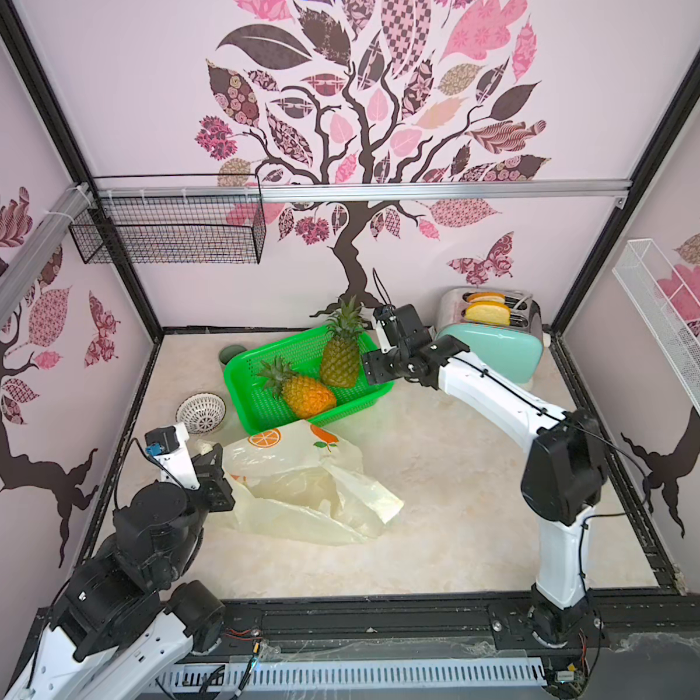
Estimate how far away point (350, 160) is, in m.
0.910
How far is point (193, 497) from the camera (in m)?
0.553
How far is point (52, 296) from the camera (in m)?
0.834
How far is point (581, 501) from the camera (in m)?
0.545
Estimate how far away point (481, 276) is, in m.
1.154
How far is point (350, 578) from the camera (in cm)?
81.0
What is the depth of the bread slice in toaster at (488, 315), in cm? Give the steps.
Edge pixels: (465, 315), (510, 315)
Physical span ≈ 10.3 cm
Apparent span = 510 − 465 = 45 px
Focal length ≈ 420 px
Depth = focal length × physical span / apparent span = 420 × 10.3 / 45 = 96.1 cm
